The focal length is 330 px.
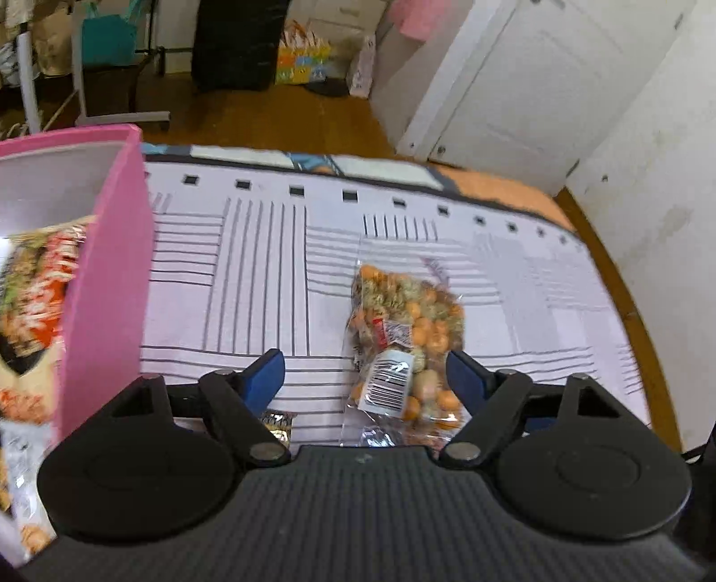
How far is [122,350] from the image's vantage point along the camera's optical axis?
14.9 cm

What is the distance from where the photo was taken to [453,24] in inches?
32.41

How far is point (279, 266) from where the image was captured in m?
0.260

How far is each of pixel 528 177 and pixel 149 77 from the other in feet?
5.925

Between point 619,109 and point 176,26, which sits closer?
point 176,26

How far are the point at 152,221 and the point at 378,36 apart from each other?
150.8 cm

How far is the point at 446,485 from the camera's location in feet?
0.165

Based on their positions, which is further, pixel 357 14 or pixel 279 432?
pixel 357 14

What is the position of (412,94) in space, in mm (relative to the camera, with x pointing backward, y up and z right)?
(-1090, 677, 186)

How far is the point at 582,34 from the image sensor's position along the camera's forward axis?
2.518ft

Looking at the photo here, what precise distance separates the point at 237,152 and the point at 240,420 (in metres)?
0.345

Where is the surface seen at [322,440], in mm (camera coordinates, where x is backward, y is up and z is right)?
(-194, -103, -25)

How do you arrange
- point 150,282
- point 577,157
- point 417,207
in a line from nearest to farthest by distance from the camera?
point 150,282 < point 417,207 < point 577,157

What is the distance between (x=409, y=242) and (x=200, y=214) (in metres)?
0.195

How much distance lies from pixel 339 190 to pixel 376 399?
0.223 meters

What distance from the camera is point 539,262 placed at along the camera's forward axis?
14.60 inches

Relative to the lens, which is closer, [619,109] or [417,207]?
[417,207]

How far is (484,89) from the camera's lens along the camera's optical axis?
3.289 ft

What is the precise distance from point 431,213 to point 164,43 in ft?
4.653

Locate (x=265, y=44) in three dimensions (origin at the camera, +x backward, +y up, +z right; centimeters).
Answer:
(-101.4, 90.1, -37.0)

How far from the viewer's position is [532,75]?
94.6 centimetres

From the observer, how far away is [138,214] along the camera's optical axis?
0.182m

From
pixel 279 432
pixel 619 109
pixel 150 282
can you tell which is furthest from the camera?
pixel 619 109
